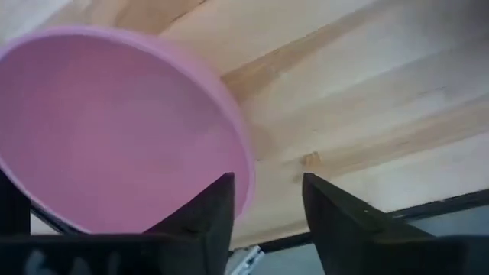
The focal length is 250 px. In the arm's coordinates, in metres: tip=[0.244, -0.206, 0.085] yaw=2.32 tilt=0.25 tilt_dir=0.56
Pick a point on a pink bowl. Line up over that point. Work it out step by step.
Pink bowl: at (123, 133)
Where the gripper would land: (265, 90)
Offset right in the picture ≈ -0.118 m
Offset up in the picture ≈ -0.032 m
Picture right, in the arm's axes = (cos(yaw), sin(yaw)) = (cos(2.32), sin(2.32)) = (-0.681, 0.732)
Picture up, in the arm's axes = (-sin(yaw), cos(yaw)) = (-0.732, -0.681)
Move = offset right · picture right + offset up · picture up = -0.118 · (-0.681, 0.732) + (-0.032) · (-0.732, -0.681) = (0.104, -0.065) m
Target = tip + move = (0.244, -0.206) + (0.104, -0.065) = (0.348, -0.271) m
Distance to move = √(0.104² + (-0.065)²) = 0.123 m
Lined up already (within 0.02 m)? 0.123 ≥ 0.02, so no
